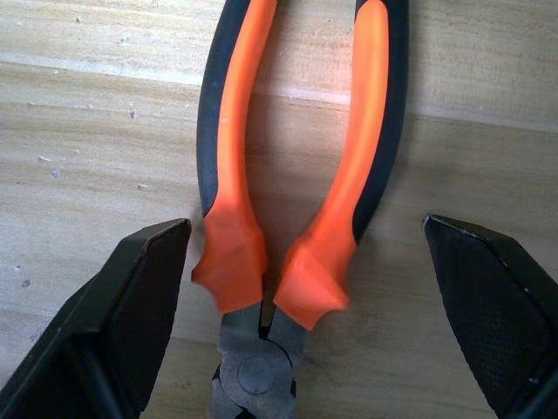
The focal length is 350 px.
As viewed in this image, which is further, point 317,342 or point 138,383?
point 317,342

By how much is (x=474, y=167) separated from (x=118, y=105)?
113 millimetres

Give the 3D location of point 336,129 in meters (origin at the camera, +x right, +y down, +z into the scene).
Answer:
(0.019, -0.024, 0.104)

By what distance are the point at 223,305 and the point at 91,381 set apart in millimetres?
38

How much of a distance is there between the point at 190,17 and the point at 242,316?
92mm

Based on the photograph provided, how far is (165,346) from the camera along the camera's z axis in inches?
3.23

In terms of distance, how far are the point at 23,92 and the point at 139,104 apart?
0.04m

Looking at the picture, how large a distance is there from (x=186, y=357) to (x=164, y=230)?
0.163ft

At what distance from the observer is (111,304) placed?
0.197 ft

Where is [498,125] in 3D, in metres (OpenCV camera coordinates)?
(0.070, -0.026, 0.105)

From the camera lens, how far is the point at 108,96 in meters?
0.11

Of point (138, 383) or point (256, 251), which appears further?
point (256, 251)

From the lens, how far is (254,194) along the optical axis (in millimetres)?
104

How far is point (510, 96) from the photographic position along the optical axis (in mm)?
105

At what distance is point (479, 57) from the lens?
0.10 m

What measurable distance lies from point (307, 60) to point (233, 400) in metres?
0.10

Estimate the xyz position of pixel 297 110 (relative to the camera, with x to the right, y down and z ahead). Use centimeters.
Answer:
(0.7, -3.0, 10.5)

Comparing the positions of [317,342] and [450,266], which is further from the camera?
[317,342]

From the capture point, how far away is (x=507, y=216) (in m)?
0.10

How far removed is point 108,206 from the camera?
0.11 meters

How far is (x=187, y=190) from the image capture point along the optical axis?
0.355 ft

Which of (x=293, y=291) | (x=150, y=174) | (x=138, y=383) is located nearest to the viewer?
(x=138, y=383)

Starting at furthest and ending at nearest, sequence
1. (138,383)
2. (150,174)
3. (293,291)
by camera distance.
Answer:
(150,174), (293,291), (138,383)
